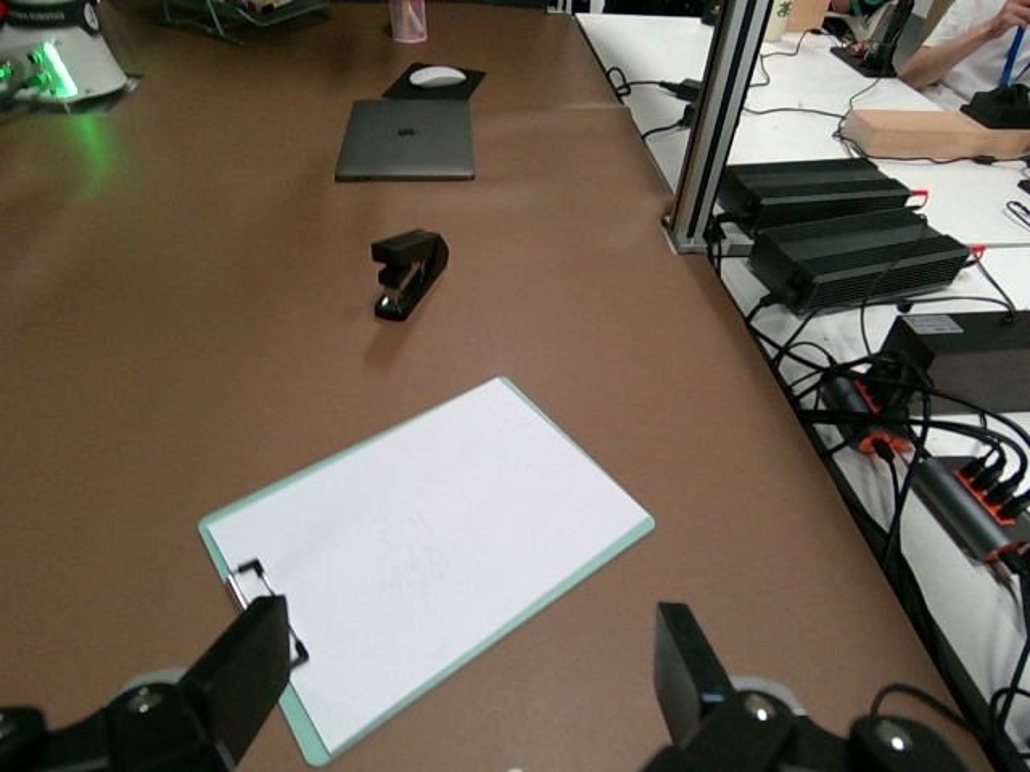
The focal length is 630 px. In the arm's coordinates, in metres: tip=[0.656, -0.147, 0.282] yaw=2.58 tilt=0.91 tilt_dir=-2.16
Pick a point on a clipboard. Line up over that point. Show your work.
Clipboard: at (462, 518)
Where the gripper would land: below the image
Error right in the image ≈ -0.024 m
Error up in the image ≈ 0.219 m
Image right, in the arm's axes = (cos(yaw), sin(yaw)) = (cos(2.58), sin(2.58)) = (-0.846, 0.533)
Image up, in the arm's axes = (-sin(yaw), cos(yaw)) = (-0.533, -0.846)
Move = error right × image right + error up × image up = -0.024 × (-0.846, 0.533) + 0.219 × (-0.533, -0.846) = (-0.096, -0.198) m
Goal = tip + move = (0.656, -0.147) + (-0.096, -0.198) = (0.560, -0.345) m
Length of the move = √((-0.096)² + (-0.198)²) = 0.220 m
Lined up already (within 0.02 m)? 0.220 ≥ 0.02, so no
